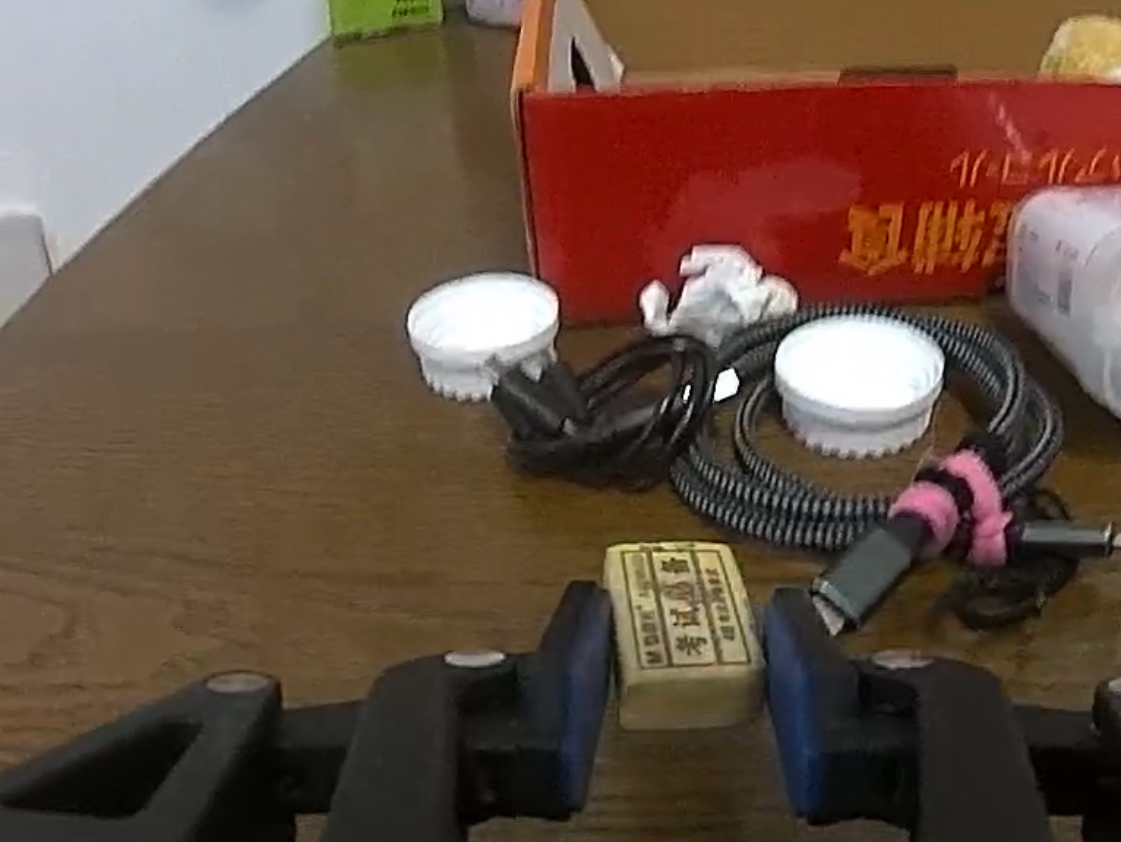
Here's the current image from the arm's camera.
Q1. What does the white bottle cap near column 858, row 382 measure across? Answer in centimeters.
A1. 3.9

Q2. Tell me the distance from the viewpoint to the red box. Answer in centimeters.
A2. 28.5

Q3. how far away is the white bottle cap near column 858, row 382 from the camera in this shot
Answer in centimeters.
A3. 25.9

